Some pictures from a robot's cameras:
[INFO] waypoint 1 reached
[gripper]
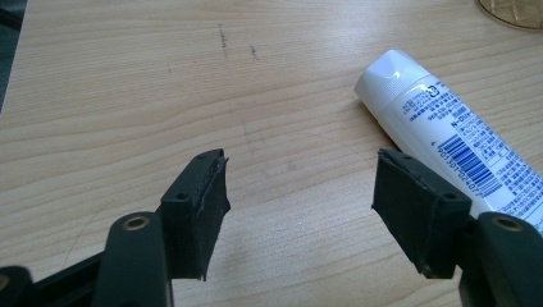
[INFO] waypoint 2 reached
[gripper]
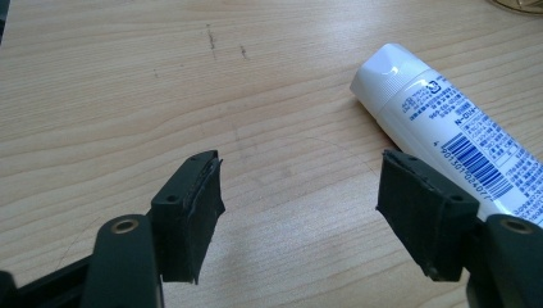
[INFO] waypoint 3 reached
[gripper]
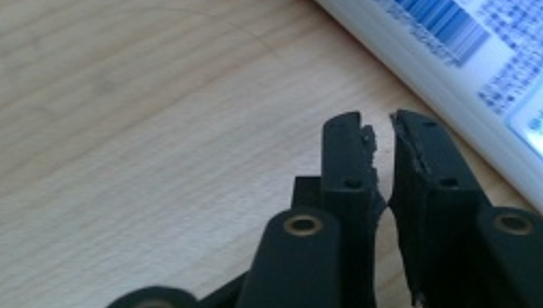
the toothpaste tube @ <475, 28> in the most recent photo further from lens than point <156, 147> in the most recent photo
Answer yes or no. No.
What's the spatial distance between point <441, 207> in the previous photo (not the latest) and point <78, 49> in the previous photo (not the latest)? It comes to 247 millimeters.
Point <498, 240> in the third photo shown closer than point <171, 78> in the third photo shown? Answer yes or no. Yes.
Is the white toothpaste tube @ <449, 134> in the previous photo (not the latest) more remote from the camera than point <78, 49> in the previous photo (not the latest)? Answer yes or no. No.
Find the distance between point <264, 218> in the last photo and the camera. I'd say 124 millimeters.
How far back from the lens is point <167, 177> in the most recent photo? Roughly 129 millimeters.
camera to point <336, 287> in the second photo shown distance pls It's roughly 128 millimeters from the lens.
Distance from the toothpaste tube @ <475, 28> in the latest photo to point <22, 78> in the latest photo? About 124 millimeters, straight-line.
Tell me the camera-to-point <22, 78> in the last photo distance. It's roughly 140 millimeters from the lens.
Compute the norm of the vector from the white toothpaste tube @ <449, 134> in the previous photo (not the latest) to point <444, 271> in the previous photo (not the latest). Straight line: 81 millimeters.
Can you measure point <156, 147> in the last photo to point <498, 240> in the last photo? approx 94 millimeters
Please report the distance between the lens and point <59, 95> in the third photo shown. 138 millimeters from the camera.
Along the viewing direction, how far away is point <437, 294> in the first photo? I'd say 133 millimeters.
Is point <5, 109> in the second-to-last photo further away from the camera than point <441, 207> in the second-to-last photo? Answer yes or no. Yes.
